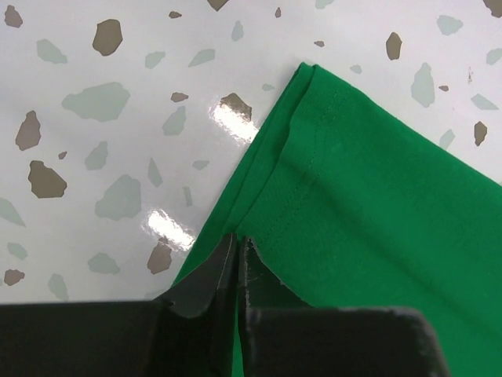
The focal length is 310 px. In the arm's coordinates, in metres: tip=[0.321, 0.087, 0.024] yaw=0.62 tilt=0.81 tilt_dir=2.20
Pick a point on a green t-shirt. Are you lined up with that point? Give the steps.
Green t-shirt: at (361, 214)
Spot straight below the gripper: (240, 236)
Error right in the picture: about 0.063 m
Error up in the picture: about 0.013 m
Picture right, in the arm's axes = (cos(yaw), sin(yaw)) = (cos(0.62), sin(0.62)) = (0.814, 0.581)
Picture up, in the arm's axes = (-sin(yaw), cos(yaw)) = (-0.581, 0.814)
Move = error right * picture right + error up * picture up = 0.063 * (0.814, 0.581) + 0.013 * (-0.581, 0.814) = (0.044, 0.047) m
New position = tip + move = (0.321, 0.087) + (0.044, 0.047) = (0.365, 0.134) m
Distance to move = sqrt(0.044^2 + 0.047^2) = 0.064 m
Lined up (within 0.02 m)? 0.064 >= 0.02, so no
